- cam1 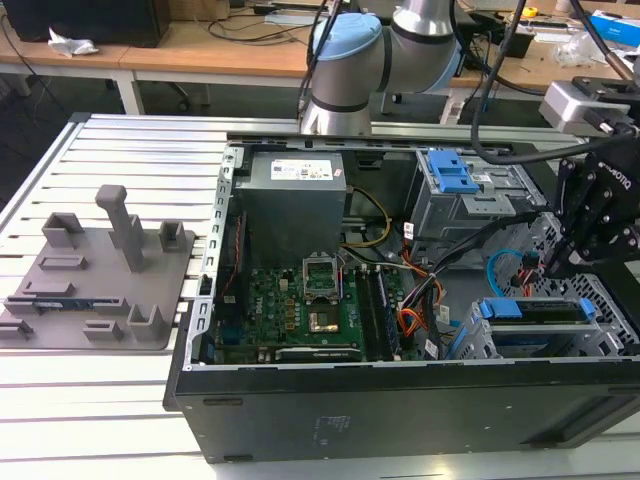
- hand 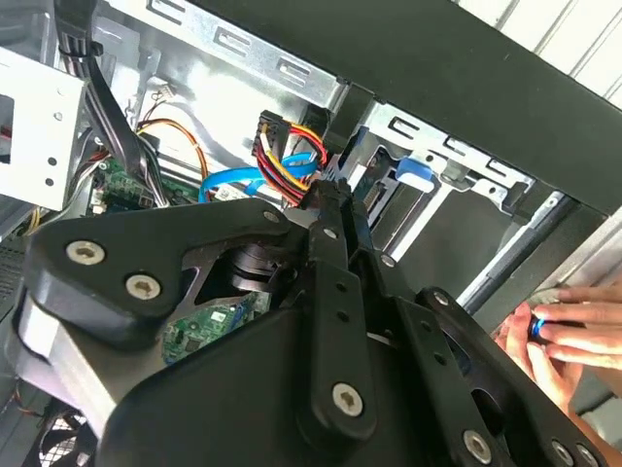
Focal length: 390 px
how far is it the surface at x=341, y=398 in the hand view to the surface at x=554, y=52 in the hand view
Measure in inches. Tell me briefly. Approximately 13.6 inches.
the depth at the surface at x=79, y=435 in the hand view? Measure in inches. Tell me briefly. Depth: 13.4 inches.
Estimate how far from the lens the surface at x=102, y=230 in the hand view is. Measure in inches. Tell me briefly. Maybe 3.0 inches.
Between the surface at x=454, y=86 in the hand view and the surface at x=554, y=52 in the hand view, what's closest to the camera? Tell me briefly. The surface at x=454, y=86 in the hand view, by the look of it.
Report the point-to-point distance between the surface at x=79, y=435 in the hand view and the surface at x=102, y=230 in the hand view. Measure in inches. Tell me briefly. Roughly 14.2 inches.
